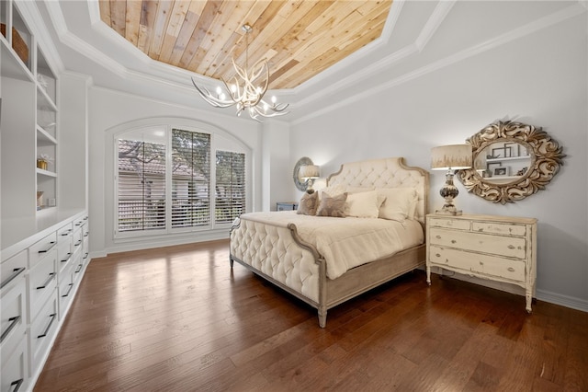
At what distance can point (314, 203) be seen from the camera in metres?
3.22

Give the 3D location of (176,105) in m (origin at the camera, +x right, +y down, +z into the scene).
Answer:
(-2.24, -1.73, 4.51)

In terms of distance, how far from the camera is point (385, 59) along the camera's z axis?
121 inches

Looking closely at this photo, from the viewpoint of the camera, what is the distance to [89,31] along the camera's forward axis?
254cm

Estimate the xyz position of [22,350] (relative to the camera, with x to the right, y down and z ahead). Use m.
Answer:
(-1.31, 0.74, 1.14)

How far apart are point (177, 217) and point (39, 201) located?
212cm

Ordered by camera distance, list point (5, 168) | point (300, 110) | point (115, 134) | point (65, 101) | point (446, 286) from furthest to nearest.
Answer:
point (300, 110) → point (115, 134) → point (65, 101) → point (446, 286) → point (5, 168)

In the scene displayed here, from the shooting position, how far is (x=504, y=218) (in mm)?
2273

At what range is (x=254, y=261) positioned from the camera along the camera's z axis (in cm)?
269

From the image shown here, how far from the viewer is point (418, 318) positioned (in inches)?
78.9

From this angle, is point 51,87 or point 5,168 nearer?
point 5,168

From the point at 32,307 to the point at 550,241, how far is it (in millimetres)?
4013

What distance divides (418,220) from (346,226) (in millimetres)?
1465

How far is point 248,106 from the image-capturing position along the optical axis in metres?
2.70

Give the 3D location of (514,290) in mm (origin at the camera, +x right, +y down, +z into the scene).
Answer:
(2305, 987, 2477)

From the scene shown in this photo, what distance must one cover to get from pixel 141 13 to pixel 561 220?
15.0 ft

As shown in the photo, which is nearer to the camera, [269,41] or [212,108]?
[269,41]

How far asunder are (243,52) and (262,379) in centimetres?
340

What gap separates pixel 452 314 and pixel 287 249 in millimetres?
1558

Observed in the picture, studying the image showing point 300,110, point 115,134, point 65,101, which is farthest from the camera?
point 300,110

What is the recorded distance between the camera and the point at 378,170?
366 cm

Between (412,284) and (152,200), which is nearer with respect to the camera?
(412,284)

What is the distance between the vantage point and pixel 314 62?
3.32 m
